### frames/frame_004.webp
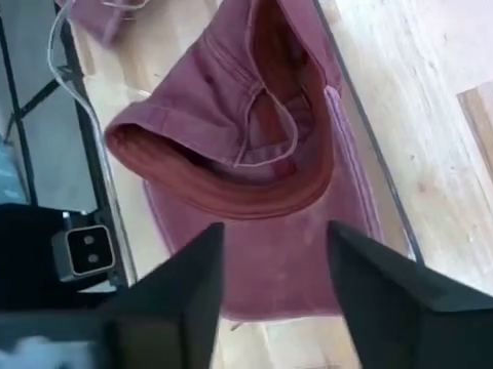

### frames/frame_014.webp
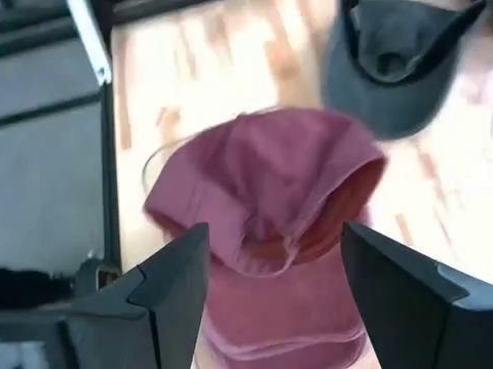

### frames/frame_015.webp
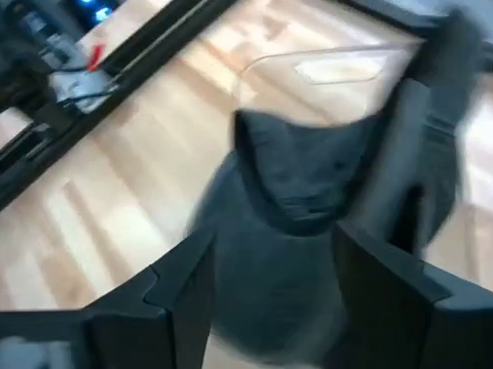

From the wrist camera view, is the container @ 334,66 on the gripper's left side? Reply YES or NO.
NO
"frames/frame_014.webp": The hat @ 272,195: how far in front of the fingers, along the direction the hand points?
Around 179 mm
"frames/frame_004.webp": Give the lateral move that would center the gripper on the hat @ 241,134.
16 mm left
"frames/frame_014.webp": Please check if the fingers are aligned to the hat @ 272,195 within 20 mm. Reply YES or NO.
NO
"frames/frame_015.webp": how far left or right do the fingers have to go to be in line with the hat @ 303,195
33 mm right
